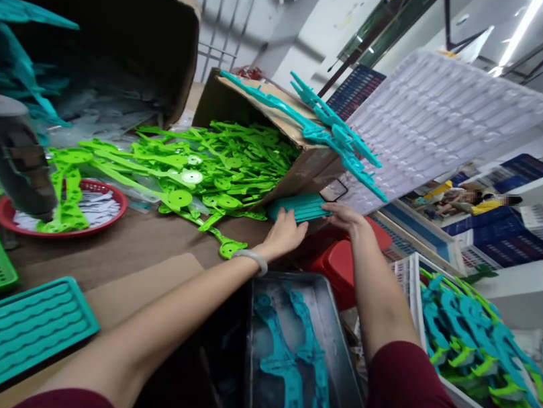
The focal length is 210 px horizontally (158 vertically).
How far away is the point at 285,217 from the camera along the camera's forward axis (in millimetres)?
453

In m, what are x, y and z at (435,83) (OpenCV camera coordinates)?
(0.412, -0.402, 0.495)

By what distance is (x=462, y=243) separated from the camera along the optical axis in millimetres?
2442

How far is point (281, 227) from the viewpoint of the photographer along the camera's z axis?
41.5cm

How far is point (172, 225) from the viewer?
0.43 metres

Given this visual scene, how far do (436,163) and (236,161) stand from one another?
524mm

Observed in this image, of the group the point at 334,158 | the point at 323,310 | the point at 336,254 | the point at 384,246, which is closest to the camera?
the point at 334,158

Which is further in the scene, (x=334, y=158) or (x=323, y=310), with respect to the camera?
(x=323, y=310)

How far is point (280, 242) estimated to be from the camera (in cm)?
37.1

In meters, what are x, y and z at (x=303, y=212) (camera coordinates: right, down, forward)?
(0.079, 0.027, 0.519)

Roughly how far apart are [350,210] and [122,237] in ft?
1.55

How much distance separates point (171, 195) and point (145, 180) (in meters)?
0.07

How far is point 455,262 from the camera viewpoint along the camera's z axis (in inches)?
70.79

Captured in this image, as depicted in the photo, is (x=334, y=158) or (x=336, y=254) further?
(x=336, y=254)

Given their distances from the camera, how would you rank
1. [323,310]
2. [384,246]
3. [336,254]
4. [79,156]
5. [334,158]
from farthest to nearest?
[384,246] > [336,254] > [323,310] > [334,158] > [79,156]

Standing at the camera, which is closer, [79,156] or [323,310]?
[79,156]

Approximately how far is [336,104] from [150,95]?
1.64 meters

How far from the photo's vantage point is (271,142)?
605 mm

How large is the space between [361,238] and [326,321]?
441 mm

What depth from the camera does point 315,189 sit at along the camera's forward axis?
0.66 metres

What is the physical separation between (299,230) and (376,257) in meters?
0.17

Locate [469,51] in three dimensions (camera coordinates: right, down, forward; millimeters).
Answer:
(929, -940, 905)

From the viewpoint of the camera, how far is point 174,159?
1.507 feet
